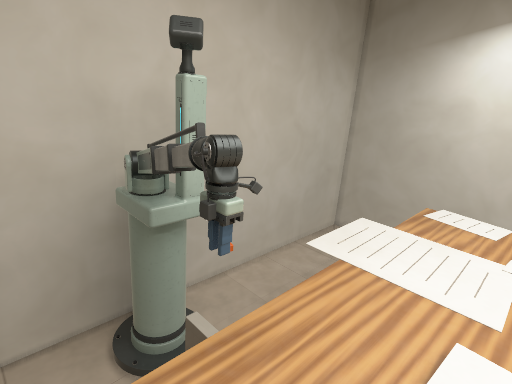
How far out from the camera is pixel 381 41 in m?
2.84

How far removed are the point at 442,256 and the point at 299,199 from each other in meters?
1.68

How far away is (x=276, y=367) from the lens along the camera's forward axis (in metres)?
0.68

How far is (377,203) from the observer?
3.11 metres

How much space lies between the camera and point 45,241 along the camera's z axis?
57.23 inches

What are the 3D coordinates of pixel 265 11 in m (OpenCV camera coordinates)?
(0.063, -1.191, 2.025)

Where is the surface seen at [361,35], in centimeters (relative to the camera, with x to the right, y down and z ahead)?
(100.0, -148.3, 290.8)

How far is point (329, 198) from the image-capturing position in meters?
3.29

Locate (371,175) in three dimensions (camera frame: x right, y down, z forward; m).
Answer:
(1.171, -0.167, 3.112)

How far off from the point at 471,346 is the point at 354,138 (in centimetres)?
262.0

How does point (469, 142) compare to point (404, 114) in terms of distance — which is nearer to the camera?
point (469, 142)

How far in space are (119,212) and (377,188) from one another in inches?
95.57

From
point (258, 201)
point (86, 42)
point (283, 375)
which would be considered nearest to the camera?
point (283, 375)

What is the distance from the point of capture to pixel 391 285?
1.02 metres

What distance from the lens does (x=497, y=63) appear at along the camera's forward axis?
2289mm

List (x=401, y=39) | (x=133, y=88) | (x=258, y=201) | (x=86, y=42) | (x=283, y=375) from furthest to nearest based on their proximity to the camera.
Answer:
(x=401, y=39) → (x=258, y=201) → (x=133, y=88) → (x=86, y=42) → (x=283, y=375)

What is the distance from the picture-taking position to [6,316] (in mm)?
1420

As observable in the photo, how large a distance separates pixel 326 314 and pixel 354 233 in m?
0.62

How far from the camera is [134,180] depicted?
133.1 centimetres

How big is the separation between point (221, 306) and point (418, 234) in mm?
1259

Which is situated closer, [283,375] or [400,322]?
[283,375]

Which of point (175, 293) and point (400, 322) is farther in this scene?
point (175, 293)

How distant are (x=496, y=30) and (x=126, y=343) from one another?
10.555 ft
